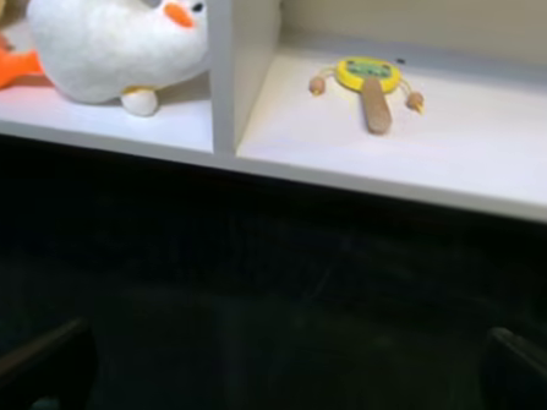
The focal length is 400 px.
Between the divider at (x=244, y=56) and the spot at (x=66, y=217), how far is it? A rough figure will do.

~0.20 meters

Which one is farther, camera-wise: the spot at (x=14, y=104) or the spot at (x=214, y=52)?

It would be the spot at (x=14, y=104).

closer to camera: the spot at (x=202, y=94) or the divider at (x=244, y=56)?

The divider at (x=244, y=56) is the nearer one.

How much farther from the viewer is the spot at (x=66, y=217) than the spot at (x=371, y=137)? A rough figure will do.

Estimated 0.05 meters.

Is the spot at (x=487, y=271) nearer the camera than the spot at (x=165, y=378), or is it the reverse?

The spot at (x=165, y=378) sits closer.

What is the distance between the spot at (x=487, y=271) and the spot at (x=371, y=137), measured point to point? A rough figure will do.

Best guess: 0.14 meters.

